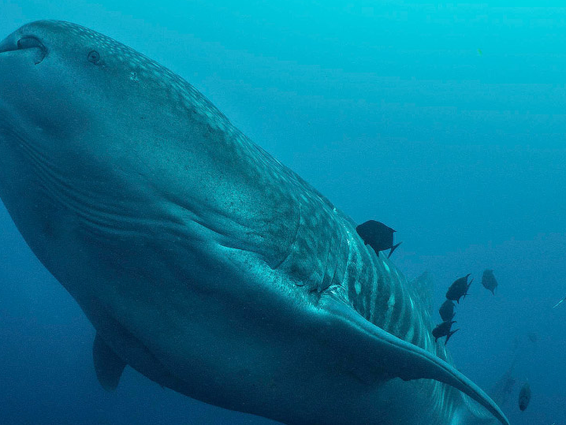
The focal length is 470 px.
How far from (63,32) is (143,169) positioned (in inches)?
26.9

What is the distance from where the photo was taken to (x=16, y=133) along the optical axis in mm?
2151

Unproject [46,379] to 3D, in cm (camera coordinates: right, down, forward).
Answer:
(-1086, 775, 2288)

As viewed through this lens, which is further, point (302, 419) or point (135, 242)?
point (302, 419)

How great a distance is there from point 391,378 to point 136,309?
6.45 ft

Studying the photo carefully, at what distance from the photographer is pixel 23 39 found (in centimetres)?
214

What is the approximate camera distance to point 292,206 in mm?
2760

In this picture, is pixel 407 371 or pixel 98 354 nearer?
pixel 407 371

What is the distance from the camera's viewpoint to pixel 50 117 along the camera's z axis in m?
2.07

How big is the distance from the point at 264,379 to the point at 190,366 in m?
0.49

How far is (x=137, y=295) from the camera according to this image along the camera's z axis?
2.58 m

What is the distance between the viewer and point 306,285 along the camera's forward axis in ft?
8.85

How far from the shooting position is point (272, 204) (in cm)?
259

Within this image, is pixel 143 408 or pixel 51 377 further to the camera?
pixel 51 377

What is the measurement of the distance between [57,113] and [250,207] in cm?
96

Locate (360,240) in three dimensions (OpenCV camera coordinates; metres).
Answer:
(0.63, 0.22, 3.78)

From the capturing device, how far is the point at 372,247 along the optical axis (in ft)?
13.3

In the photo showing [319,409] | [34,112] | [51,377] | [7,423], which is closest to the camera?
[34,112]

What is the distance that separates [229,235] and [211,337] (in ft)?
2.19

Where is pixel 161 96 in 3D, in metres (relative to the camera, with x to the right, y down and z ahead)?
(-0.57, -0.55, 2.30)

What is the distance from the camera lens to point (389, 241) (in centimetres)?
408

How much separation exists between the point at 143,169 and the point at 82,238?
55 centimetres

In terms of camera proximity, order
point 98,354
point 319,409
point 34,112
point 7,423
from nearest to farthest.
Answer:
point 34,112 → point 319,409 → point 98,354 → point 7,423
